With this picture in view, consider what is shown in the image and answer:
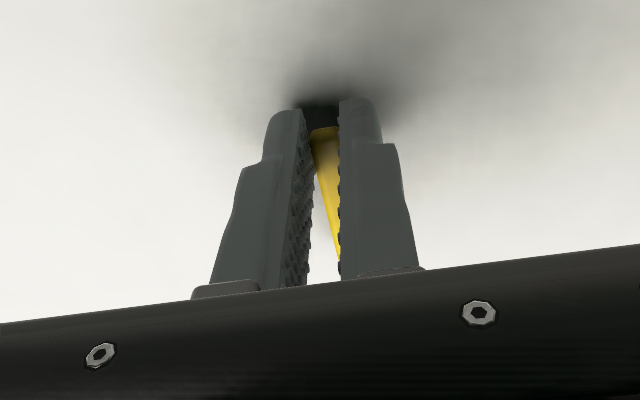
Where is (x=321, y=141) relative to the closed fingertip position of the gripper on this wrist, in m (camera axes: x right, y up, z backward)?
(-0.002, -0.004, 0.007)

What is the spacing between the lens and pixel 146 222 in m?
0.18

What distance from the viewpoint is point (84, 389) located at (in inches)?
2.44

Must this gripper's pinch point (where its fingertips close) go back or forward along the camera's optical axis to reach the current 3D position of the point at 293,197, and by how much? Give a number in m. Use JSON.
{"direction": "back", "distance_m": 0.037}

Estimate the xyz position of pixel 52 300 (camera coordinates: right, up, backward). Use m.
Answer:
(-0.118, -0.044, -0.212)

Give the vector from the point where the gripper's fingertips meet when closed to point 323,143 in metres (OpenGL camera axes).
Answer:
(-0.001, -0.004, 0.007)

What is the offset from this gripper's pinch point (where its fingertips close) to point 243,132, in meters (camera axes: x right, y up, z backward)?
(-0.027, 0.001, -0.008)

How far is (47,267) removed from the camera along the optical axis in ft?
0.66

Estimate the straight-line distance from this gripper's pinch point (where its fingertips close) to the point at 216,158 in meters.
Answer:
0.04

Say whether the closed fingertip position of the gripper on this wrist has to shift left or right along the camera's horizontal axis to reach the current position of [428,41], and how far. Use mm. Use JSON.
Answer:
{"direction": "right", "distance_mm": 29}

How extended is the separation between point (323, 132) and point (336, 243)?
0.141ft

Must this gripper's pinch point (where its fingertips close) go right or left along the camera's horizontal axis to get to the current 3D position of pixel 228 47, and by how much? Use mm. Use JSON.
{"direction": "left", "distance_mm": 29}

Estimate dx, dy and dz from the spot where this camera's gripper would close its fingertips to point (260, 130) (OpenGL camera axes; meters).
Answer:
(-0.022, 0.002, -0.007)

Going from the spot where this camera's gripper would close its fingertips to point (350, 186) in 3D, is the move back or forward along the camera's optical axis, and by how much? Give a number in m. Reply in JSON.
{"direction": "back", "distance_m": 0.043}

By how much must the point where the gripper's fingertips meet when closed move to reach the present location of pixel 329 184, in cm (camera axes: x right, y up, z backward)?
(0.1, -1.6, -0.2)

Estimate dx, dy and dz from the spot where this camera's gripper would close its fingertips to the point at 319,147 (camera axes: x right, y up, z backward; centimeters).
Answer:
(-0.2, -0.5, 0.6)

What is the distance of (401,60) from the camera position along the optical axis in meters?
0.14

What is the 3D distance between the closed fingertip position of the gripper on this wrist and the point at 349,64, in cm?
2.2
